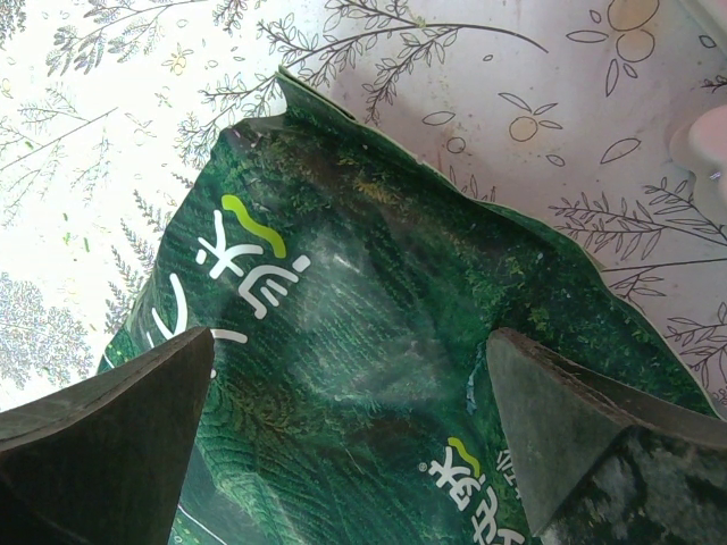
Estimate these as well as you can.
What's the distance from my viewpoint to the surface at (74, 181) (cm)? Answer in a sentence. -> I'd estimate 26.1 cm.
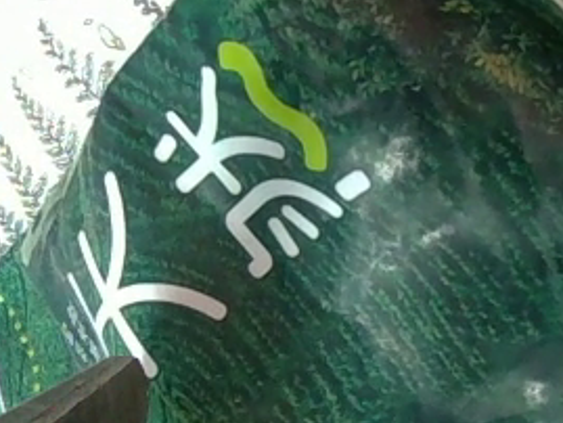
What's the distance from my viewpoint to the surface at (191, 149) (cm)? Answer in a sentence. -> I'd estimate 15.8 cm.
